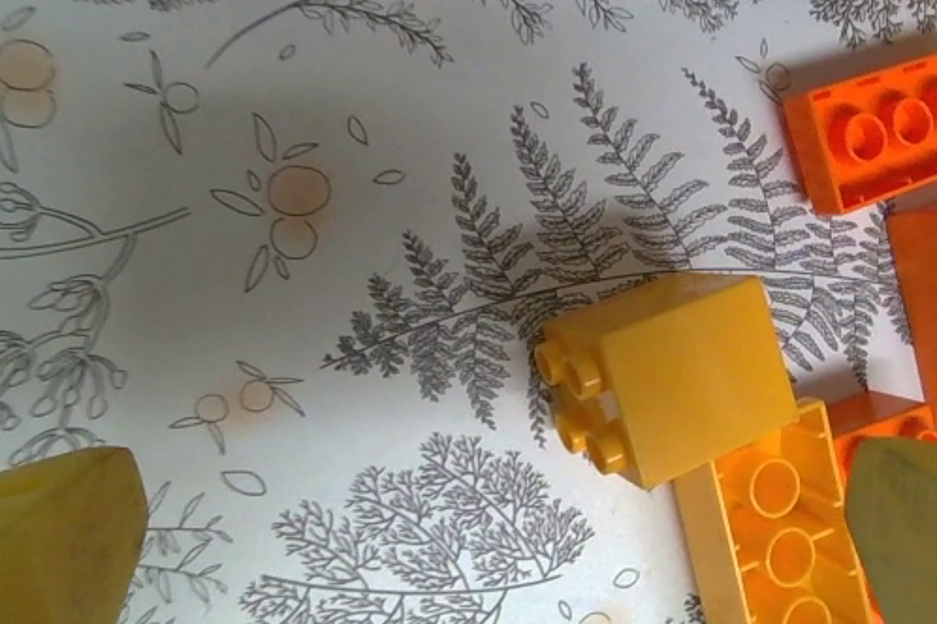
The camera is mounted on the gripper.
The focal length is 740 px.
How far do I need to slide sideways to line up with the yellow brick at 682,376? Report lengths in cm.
Lining my fingers up with the yellow brick at 682,376 takes a sideways move of 3.7 centimeters to the right.
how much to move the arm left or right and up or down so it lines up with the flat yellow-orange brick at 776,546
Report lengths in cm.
The sideways and vertical offset from the gripper's axis to the flat yellow-orange brick at 776,546 is 6.5 centimeters to the right and 6.9 centimeters down.
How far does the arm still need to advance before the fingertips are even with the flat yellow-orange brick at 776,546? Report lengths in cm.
In the gripper's forward direction, the gap from the tips to the flat yellow-orange brick at 776,546 measures 4.5 centimeters.
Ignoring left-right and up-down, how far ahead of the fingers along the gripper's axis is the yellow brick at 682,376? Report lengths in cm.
Ignoring sideways offset, the yellow brick at 682,376 is ahead of the fingertips along the gripper's pointing direction by 4.5 centimeters.
